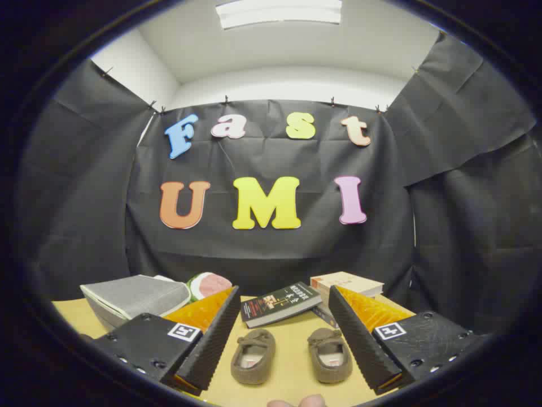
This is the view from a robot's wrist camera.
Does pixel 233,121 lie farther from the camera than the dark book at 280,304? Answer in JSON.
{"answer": true}
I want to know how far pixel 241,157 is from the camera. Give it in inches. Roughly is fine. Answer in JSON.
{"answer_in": 41}
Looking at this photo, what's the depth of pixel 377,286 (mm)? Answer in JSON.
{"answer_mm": 431}
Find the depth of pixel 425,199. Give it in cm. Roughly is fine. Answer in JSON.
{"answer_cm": 73}
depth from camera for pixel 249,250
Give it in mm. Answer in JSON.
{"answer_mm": 893}
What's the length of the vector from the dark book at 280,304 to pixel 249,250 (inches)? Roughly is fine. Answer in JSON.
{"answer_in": 17}
